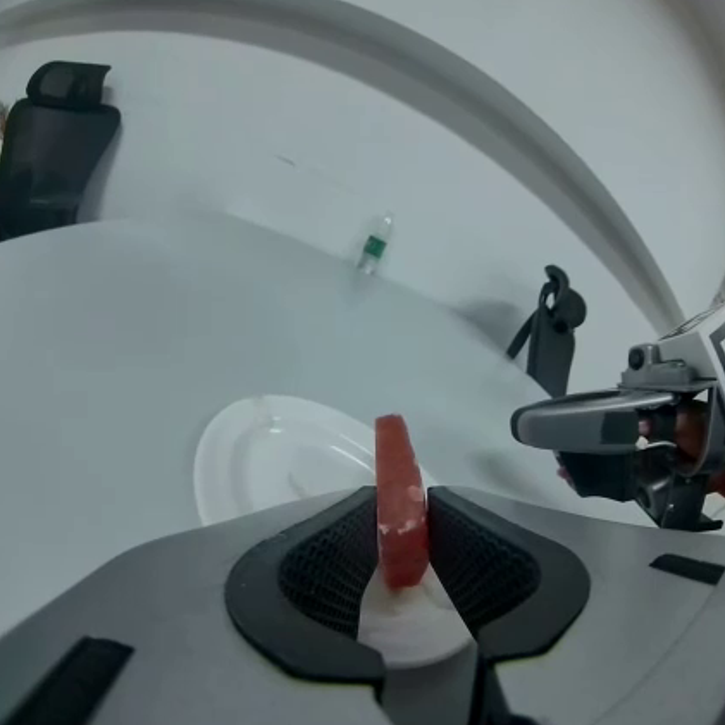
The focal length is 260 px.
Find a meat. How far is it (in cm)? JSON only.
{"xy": [400, 493], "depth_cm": 9.8}
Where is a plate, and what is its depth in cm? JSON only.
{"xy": [271, 450], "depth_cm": 13.8}
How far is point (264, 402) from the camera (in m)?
0.158
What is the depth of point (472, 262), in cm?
93.0
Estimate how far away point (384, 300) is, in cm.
59.9
